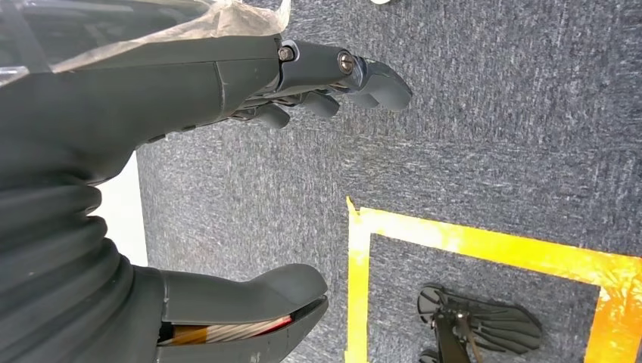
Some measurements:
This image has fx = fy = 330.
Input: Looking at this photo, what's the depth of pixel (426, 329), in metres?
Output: roughly 0.793 metres
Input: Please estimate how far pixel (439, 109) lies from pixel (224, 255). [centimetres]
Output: roughly 97.5 centimetres
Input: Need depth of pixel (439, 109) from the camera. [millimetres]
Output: roughly 681 millimetres
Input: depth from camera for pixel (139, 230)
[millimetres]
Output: roughly 1704 millimetres
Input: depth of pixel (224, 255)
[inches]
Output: roughly 50.5 inches
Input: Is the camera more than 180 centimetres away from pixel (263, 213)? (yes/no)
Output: no
